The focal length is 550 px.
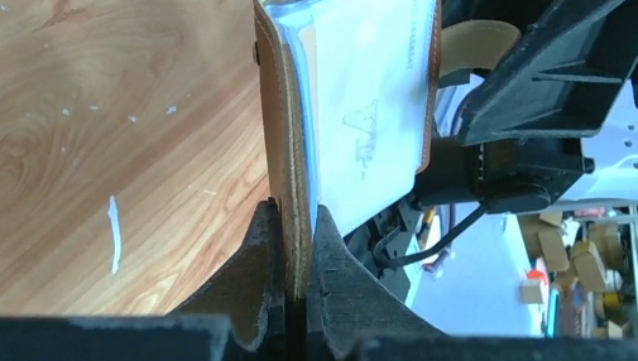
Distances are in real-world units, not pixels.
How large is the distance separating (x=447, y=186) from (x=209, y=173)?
0.256m

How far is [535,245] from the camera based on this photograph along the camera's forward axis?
4.038 meters

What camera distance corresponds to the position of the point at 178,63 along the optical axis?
282mm

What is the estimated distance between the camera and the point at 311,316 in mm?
77

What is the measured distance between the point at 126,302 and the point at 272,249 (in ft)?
0.518

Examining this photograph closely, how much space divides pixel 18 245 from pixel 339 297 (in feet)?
0.534

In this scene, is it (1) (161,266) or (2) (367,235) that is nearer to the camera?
(1) (161,266)

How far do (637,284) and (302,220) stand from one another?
4991 millimetres

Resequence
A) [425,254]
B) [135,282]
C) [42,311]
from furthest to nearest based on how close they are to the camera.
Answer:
[425,254] > [135,282] > [42,311]

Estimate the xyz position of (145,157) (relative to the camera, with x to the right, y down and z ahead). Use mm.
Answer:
(-83, -11, 258)

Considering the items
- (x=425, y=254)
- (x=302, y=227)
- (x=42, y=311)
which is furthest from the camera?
(x=425, y=254)

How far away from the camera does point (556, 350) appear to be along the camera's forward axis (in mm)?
35

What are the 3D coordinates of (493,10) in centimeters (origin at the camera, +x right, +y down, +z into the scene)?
(7.0, -6.9, 21.9)

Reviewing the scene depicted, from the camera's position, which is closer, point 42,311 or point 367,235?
point 42,311

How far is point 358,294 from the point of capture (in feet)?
0.286

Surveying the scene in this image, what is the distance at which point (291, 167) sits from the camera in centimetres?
11.4

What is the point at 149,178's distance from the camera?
25.8 cm

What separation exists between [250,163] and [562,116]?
17.7cm

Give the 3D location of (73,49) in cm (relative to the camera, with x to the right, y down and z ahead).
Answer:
(-10.6, -5.6, 22.9)

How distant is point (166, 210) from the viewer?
0.265 metres

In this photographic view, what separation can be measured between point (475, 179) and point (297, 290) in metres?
0.400

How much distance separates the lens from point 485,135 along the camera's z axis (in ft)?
0.616

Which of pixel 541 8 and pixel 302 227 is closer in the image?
pixel 302 227
